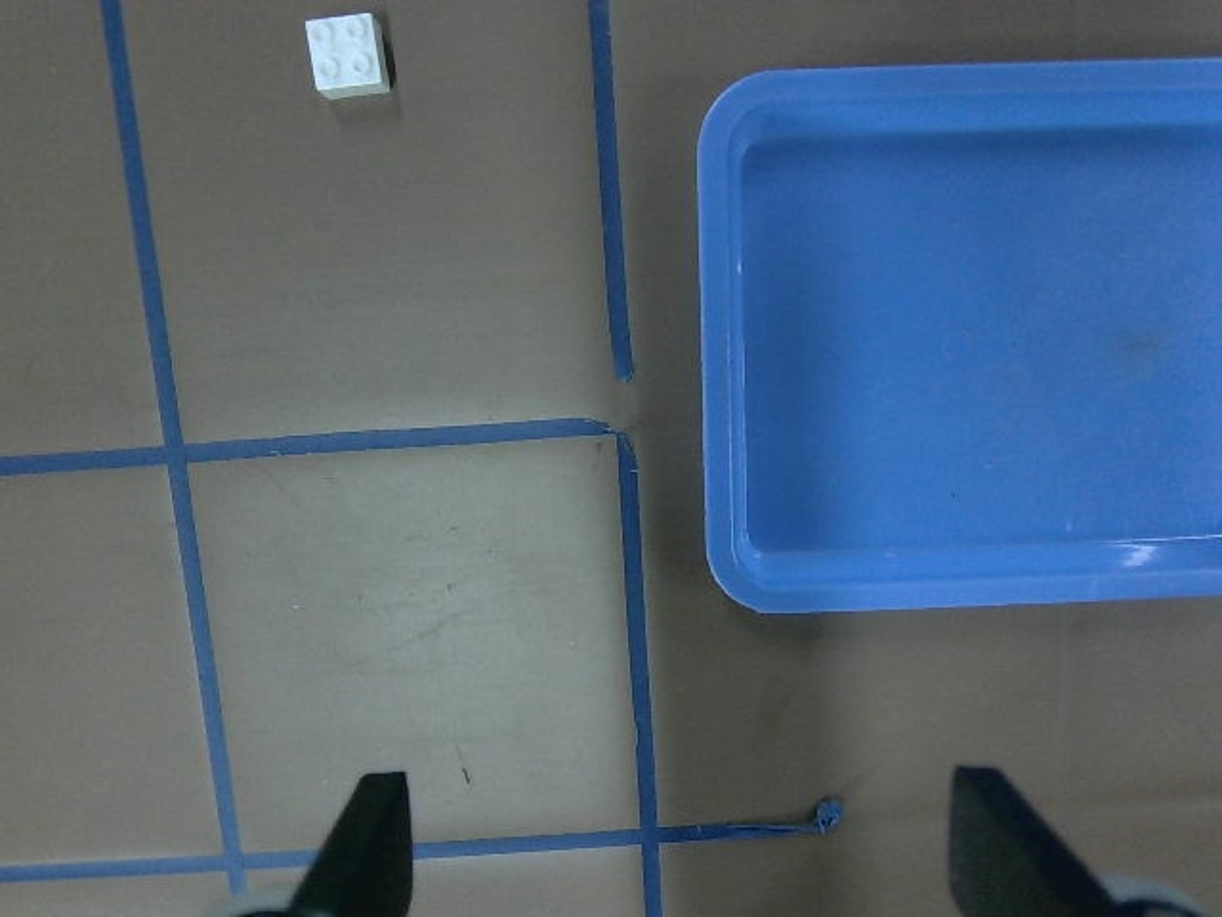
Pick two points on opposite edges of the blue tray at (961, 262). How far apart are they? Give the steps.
Physical span: about 26.6 cm
Edges: (959, 65), (970, 604)
Apparent span = sqrt((970 - 959)^2 + (604 - 65)^2) = 539 px
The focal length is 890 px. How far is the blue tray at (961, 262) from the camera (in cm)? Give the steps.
Distance from the camera = focal length * physical span / apparent span = 890 * 26.6 / 539 = 43.9 cm
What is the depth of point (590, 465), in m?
0.480
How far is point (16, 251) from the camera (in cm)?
45.9
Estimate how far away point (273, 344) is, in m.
0.468
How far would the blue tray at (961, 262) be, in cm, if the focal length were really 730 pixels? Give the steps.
Distance from the camera = focal length * physical span / apparent span = 730 * 26.6 / 539 = 36.0 cm
